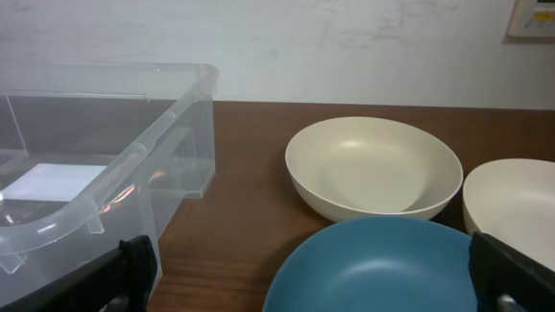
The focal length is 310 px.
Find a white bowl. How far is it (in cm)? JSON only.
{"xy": [372, 167], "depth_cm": 42.1}
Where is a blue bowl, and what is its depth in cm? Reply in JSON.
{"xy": [382, 263], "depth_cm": 27.7}
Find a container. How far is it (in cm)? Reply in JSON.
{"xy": [148, 130], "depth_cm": 24.4}
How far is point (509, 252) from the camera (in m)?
0.08
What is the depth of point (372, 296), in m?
0.26
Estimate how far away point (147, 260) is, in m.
0.09
